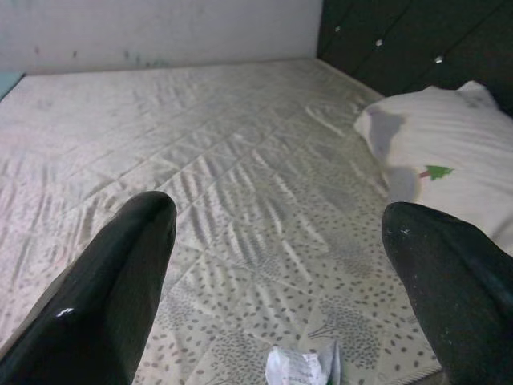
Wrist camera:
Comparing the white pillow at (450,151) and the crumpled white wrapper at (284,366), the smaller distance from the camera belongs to the crumpled white wrapper.
